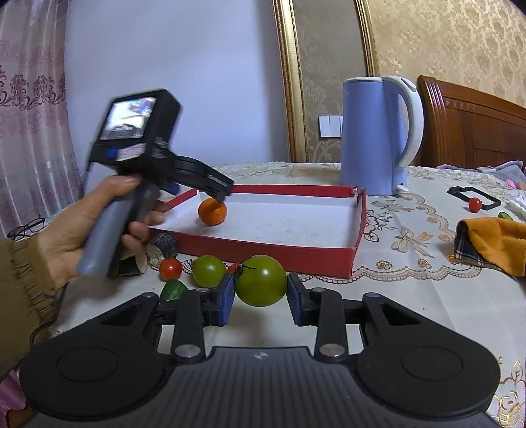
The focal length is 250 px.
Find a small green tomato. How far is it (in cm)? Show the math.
Location: (209, 270)
Opposite edges: (197, 285), (216, 257)
Size in the image = sqrt((216 - 197)^2 + (285 - 257)^2) = 34 px
Real size: about 3.5 cm
Depth = focal length * real size / size in the image = 250 * 3.5 / 34 = 25.7 cm
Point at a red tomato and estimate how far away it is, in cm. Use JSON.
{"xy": [171, 268], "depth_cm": 25.7}
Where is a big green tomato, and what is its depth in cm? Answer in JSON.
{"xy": [261, 280], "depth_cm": 13.1}
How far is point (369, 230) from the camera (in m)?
0.317
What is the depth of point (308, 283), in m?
0.238
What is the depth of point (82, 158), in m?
1.141
